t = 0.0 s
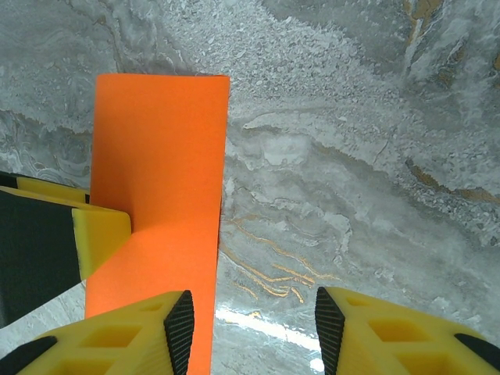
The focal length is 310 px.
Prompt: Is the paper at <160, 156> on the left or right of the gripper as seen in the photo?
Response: left

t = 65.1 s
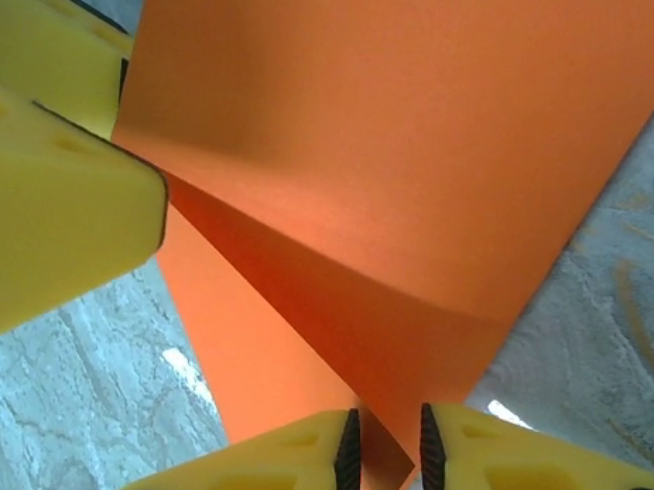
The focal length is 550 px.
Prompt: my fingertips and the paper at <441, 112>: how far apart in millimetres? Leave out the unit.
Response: 58

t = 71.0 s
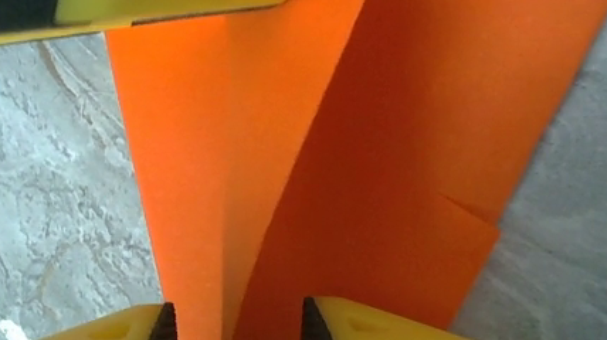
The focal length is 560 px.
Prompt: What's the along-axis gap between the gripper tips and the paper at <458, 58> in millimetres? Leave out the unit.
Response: 13

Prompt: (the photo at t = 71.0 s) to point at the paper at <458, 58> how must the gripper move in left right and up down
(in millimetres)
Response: right 35, up 43

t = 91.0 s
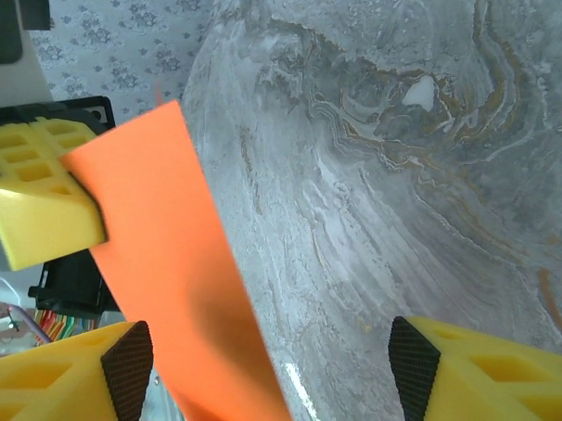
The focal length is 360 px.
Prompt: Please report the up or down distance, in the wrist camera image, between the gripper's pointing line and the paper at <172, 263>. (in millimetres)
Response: up 9

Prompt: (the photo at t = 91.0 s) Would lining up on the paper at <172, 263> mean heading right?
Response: no

